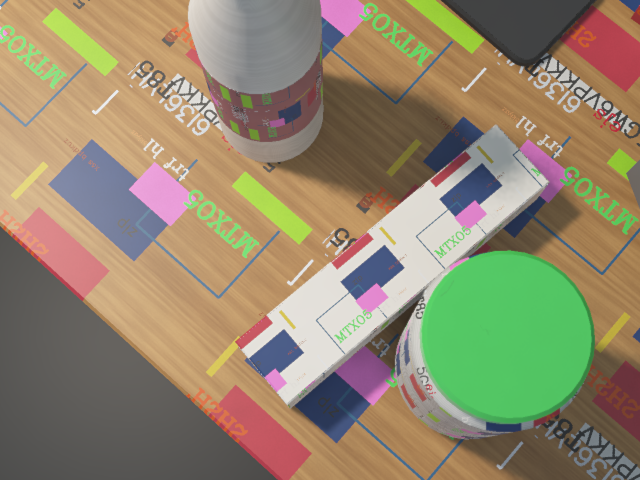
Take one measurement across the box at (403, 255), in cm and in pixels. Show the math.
Physical size ≈ 18.0 cm
Endpoints: (262, 375), (523, 154)
Size in pixels = √((523 - 262)² + (375 - 154)²) = 342 px
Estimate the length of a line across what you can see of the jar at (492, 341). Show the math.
Physical size ≈ 7.7 cm
Endpoints: (475, 255), (511, 432)
Size in pixels = √((511 - 475)² + (432 - 255)²) = 181 px
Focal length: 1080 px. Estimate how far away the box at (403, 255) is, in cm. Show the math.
Distance from the camera = focal length · physical size / size in pixels = 1080 · 18.0 / 342 = 56.8 cm
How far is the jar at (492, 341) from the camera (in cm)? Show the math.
Distance from the camera = focal length · physical size / size in pixels = 1080 · 7.7 / 181 = 45.9 cm
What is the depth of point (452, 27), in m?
0.63
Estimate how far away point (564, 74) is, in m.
0.62
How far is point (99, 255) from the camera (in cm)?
60.3
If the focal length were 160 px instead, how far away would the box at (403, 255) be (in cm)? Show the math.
Distance from the camera = focal length · physical size / size in pixels = 160 · 18.0 / 342 = 8.4 cm
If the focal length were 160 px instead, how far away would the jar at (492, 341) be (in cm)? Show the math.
Distance from the camera = focal length · physical size / size in pixels = 160 · 7.7 / 181 = 6.8 cm
